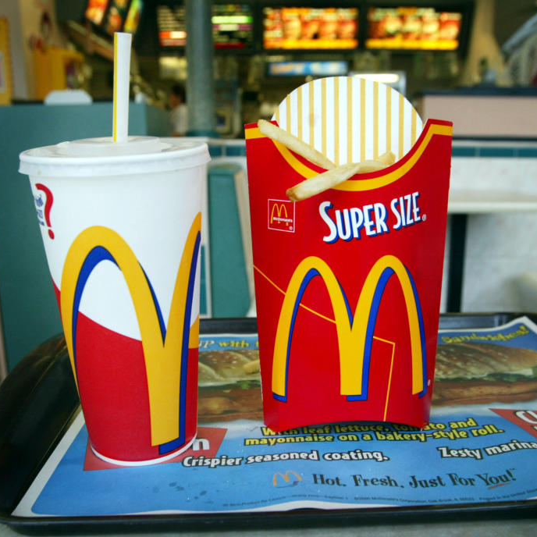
Lengthwise, the plastic cup lid comes in at around eleven centimetres.
From one end to the other, the soda cup at column 127, row 284 is roughly twenty centimetres.
In reality, the french fry carton at column 348, row 257 is twelve centimetres wide.
Physically, the french fry carton at column 348, row 257 is about twenty-two centimetres in length.
Side to side, the width of the yellow drinking straw is about one centimetre.
